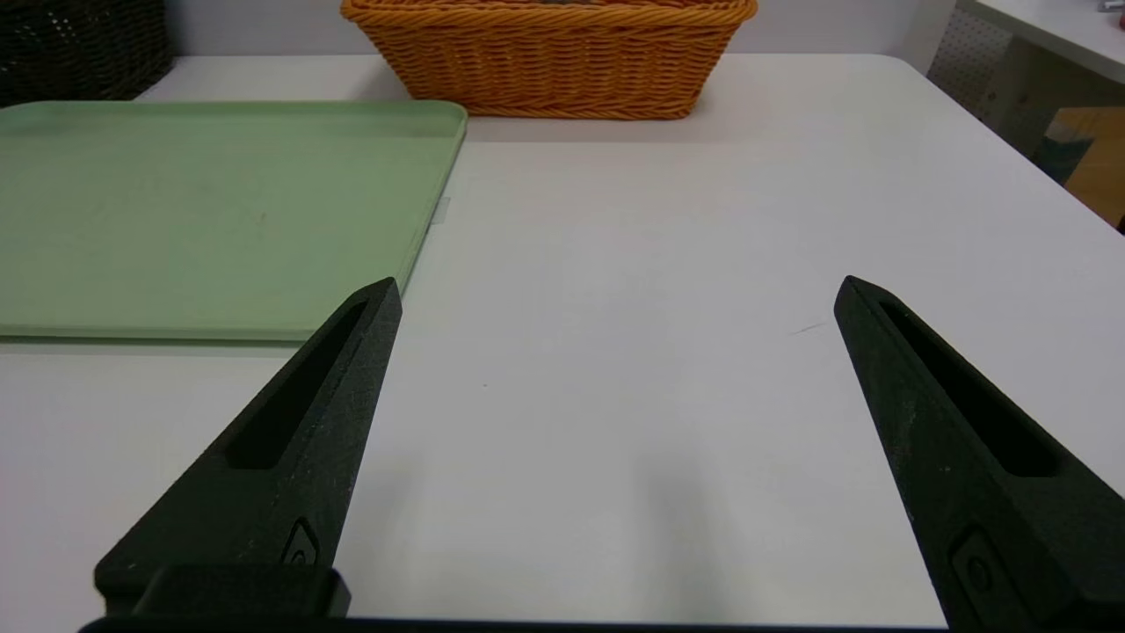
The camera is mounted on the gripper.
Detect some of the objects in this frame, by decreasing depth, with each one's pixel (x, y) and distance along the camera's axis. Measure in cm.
1. black wicker basket: [50, 49], 43.0 cm
2. orange wicker basket: [570, 59], 40.9 cm
3. green tray: [200, 221], 34.4 cm

